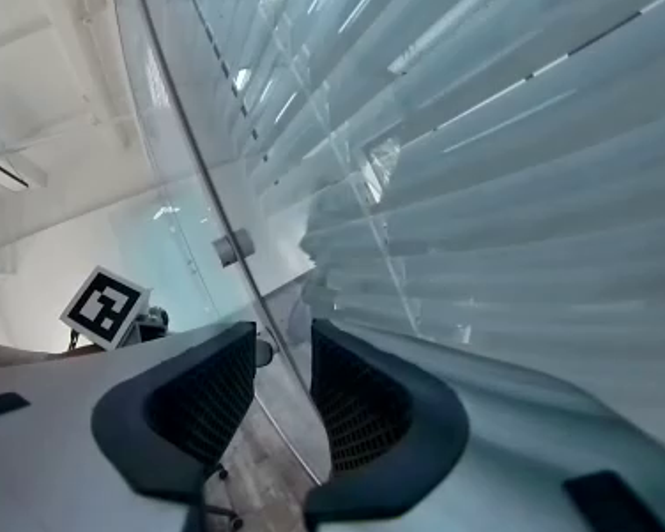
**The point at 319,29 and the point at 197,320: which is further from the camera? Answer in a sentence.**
As for the point at 319,29 and the point at 197,320, the farther away is the point at 197,320.

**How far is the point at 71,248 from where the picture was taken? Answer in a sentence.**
The depth of the point at 71,248 is 302.8 centimeters.

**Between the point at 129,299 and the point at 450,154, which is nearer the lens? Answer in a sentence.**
From the camera's viewpoint, the closer of the point at 450,154 and the point at 129,299 is the point at 450,154.

